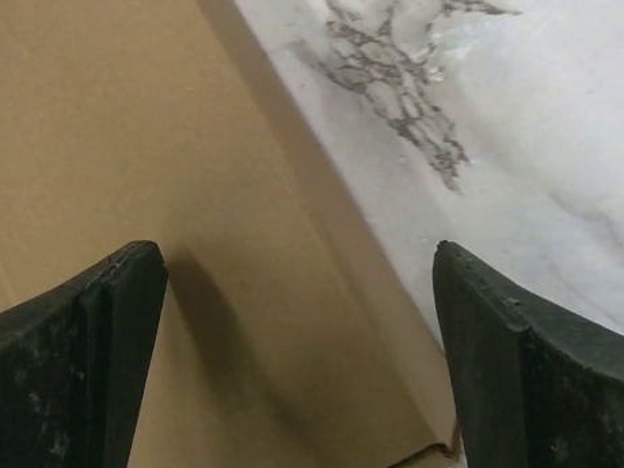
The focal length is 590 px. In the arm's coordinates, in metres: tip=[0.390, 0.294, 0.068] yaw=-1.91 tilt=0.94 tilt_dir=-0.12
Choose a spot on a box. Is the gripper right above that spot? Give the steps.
Box: pixel (87, 126)
Where the gripper would land: (296, 253)
Gap right in the picture ≈ -0.061 m
Gap up in the picture ≈ 0.036 m
Picture right, in the arm's axes = (cos(yaw), sin(yaw)) = (cos(-1.91), sin(-1.91)) = (-0.333, -0.943)
Picture up, in the arm's axes = (-sin(yaw), cos(yaw)) = (0.943, -0.333)
Move = gap right × picture right + gap up × picture up = -0.061 × (-0.333, -0.943) + 0.036 × (0.943, -0.333) = (0.054, 0.046) m
Target = tip + move = (0.390, 0.294) + (0.054, 0.046) = (0.444, 0.340) m
Distance to move = √(0.054² + 0.046²) = 0.071 m
Lined up (within 0.02 m)? 0.071 ≥ 0.02, so no
